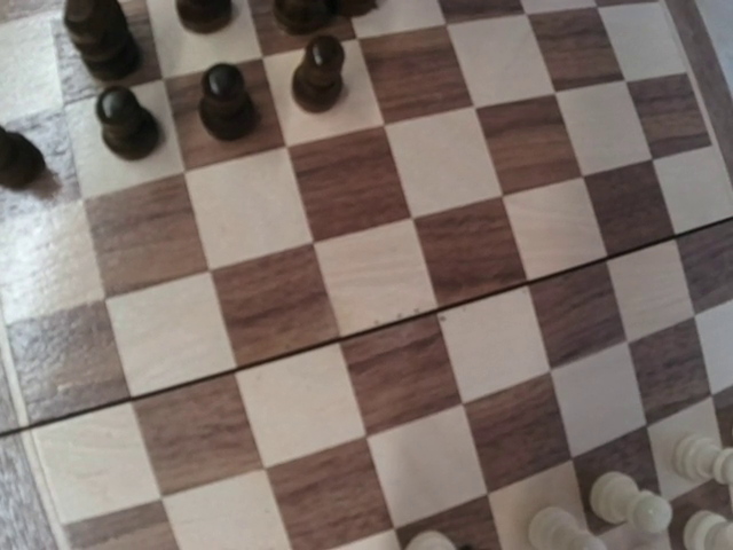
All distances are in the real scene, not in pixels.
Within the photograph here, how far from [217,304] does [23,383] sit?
60 mm

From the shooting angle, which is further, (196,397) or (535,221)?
(535,221)

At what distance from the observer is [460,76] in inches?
7.12

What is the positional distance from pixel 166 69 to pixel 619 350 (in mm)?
168

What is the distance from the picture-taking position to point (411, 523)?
0.166m

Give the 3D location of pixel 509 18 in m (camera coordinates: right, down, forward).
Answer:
(0.051, -0.087, 0.186)

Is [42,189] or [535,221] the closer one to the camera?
[42,189]

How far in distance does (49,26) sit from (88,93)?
0.027 metres

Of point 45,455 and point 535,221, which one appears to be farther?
point 535,221

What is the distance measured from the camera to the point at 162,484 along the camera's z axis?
15.4cm

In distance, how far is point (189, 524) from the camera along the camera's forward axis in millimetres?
154

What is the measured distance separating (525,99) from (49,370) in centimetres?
16.8

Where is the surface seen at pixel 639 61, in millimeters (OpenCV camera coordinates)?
(102, -78, 194)

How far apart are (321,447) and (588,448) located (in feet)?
0.284

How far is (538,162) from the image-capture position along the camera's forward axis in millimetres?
183

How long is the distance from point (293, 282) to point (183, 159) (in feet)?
0.157

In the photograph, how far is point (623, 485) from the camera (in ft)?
0.555

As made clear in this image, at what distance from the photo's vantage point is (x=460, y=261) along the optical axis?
175mm

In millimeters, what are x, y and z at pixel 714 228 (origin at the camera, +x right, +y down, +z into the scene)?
(129, -17, 193)

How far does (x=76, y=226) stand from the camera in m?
0.156

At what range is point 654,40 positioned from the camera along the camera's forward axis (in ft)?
0.645
